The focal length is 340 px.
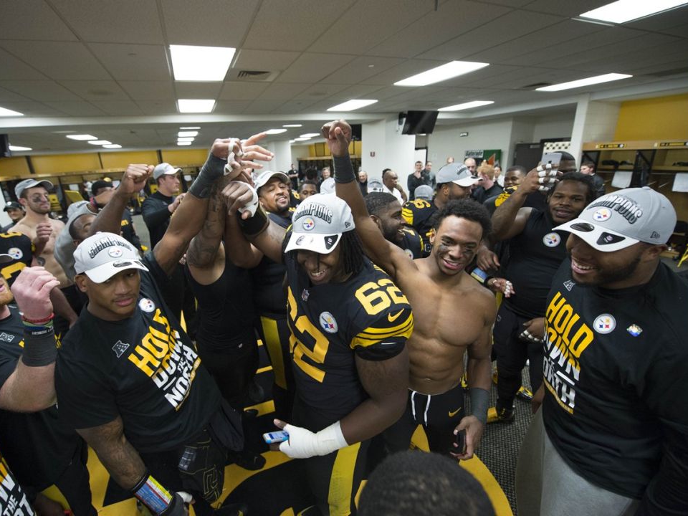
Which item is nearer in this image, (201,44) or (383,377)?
(383,377)

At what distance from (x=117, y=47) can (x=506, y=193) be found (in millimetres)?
4794

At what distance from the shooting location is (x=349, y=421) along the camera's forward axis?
1731 mm

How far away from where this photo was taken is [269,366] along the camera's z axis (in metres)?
3.86

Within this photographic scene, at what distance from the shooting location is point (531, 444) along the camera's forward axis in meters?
2.11

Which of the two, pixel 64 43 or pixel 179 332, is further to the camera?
pixel 64 43

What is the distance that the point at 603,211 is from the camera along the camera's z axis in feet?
5.19

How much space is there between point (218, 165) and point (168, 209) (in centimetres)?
261

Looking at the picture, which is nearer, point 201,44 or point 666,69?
point 201,44

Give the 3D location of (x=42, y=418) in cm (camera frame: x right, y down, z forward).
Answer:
(-145, 77, 147)

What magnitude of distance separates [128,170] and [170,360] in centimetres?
137

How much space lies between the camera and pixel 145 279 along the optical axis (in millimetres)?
1850

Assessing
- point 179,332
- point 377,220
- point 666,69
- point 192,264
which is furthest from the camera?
point 666,69

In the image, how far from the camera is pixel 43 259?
349 cm

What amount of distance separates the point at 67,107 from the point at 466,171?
305 inches

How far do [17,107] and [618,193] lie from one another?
360 inches

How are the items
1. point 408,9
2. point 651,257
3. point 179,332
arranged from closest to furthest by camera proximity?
point 651,257 → point 179,332 → point 408,9

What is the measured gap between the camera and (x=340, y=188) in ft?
6.99

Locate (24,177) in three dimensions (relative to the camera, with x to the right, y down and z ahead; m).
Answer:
(-15.05, -3.78, 14.28)

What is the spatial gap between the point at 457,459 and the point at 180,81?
6232 millimetres

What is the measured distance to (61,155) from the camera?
17.0 meters

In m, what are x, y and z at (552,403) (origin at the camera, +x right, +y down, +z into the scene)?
(1.02, 0.73, 1.84)

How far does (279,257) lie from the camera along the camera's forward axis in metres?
2.33
